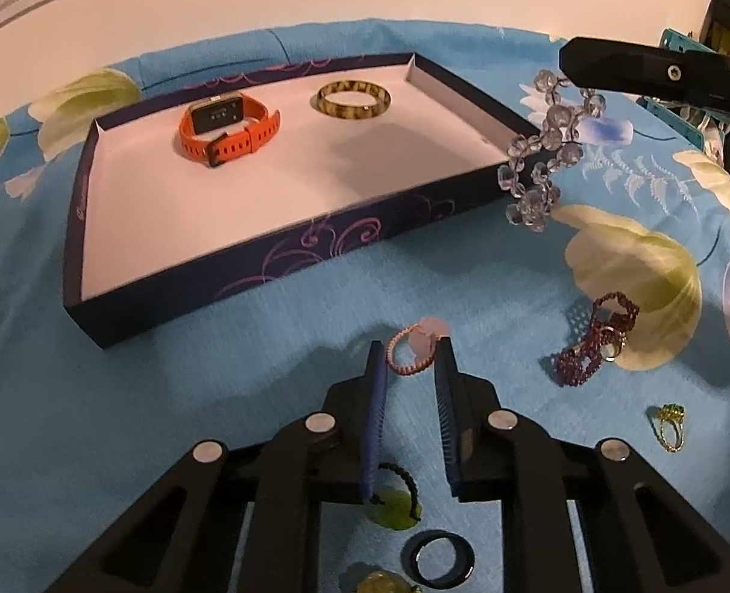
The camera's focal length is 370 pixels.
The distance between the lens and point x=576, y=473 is 64 mm.
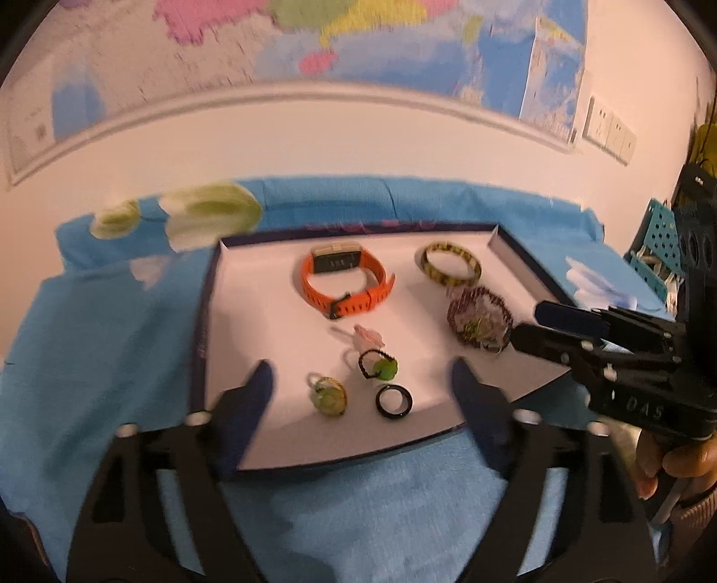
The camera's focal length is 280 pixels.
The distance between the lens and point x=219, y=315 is 183 mm.
